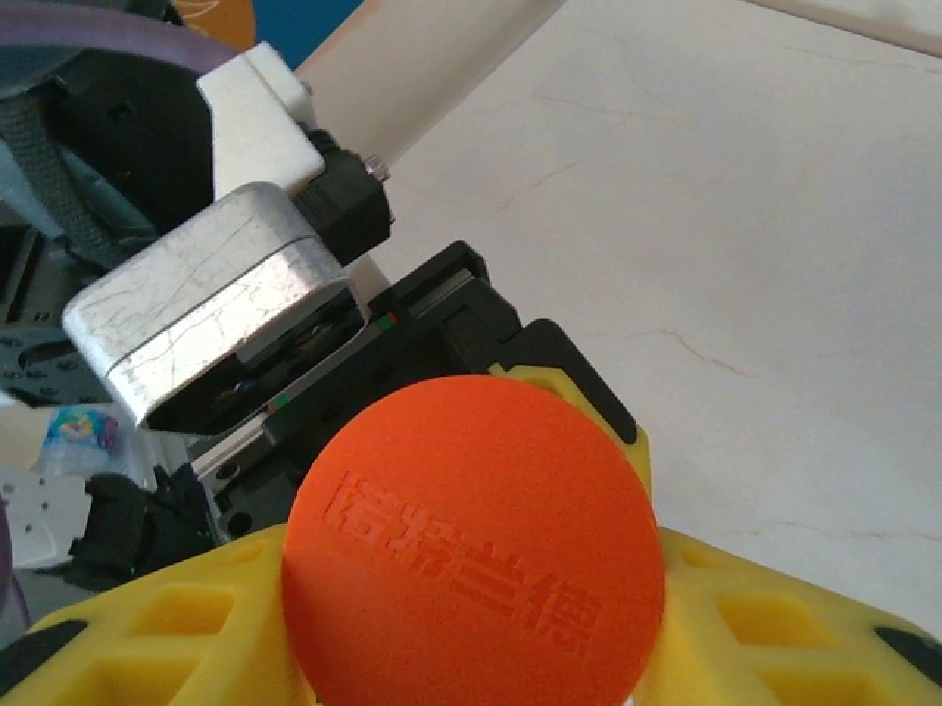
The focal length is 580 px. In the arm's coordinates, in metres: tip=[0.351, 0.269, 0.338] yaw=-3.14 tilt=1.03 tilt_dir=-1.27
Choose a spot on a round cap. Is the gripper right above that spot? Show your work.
Round cap: pixel (471, 559)
Spot straight below the gripper: (476, 559)
Gap right in the picture ≈ 0.009 m
Gap up in the picture ≈ -0.003 m
Picture right, in the arm's axes = (cos(yaw), sin(yaw)) = (cos(-3.14), sin(-3.14)) = (-1.000, -0.002)
Picture up, in the arm's axes = (-sin(yaw), cos(yaw)) = (0.002, -1.000)
Move = gap right * picture right + gap up * picture up = 0.009 * (-1.000, -0.002) + (-0.003) * (0.002, -1.000) = (-0.009, 0.003) m
New position = tip + move = (0.351, 0.269) + (-0.009, 0.003) = (0.342, 0.272) m
Length of the move = sqrt((-0.009)^2 + 0.003^2) = 0.009 m
Lined up (within 0.02 m)? 0.009 < 0.02, so yes
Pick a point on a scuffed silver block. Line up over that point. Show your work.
Scuffed silver block: pixel (220, 316)
Spot straight below the gripper: (476, 559)
Gap right in the picture ≈ -0.027 m
Gap up in the picture ≈ 0.033 m
Picture right, in the arm's axes = (cos(yaw), sin(yaw)) = (cos(-3.14), sin(-3.14)) = (-1.000, -0.002)
Picture up, in the arm's axes = (-sin(yaw), cos(yaw)) = (0.002, -1.000)
Move = gap right * picture right + gap up * picture up = -0.027 * (-1.000, -0.002) + 0.033 * (0.002, -1.000) = (0.027, -0.033) m
New position = tip + move = (0.351, 0.269) + (0.027, -0.033) = (0.378, 0.236) m
Length of the move = sqrt(0.027^2 + (-0.033)^2) = 0.043 m
Lined up to begin with (within 0.02 m)? 0.043 >= 0.02, so no
